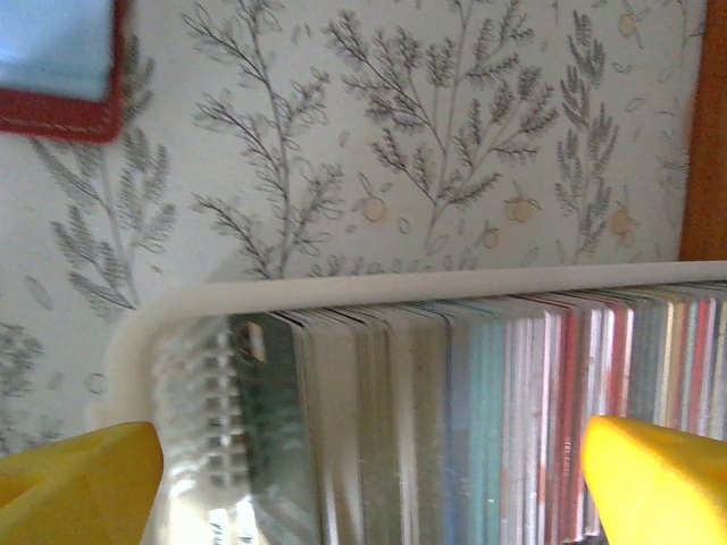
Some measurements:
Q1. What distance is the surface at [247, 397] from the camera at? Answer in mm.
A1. 147

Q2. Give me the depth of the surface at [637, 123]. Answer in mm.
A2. 210

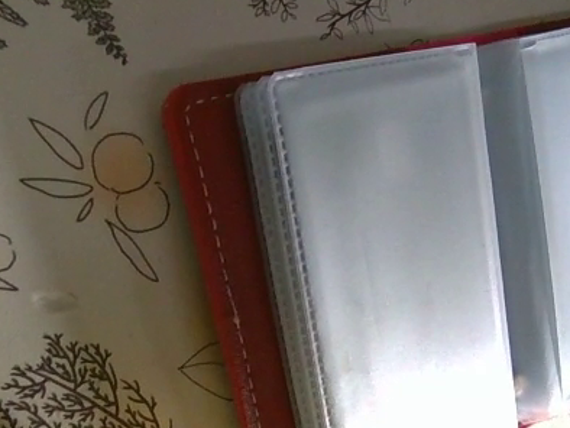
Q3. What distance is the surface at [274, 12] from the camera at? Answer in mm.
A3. 110

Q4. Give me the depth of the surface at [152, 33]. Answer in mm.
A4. 96

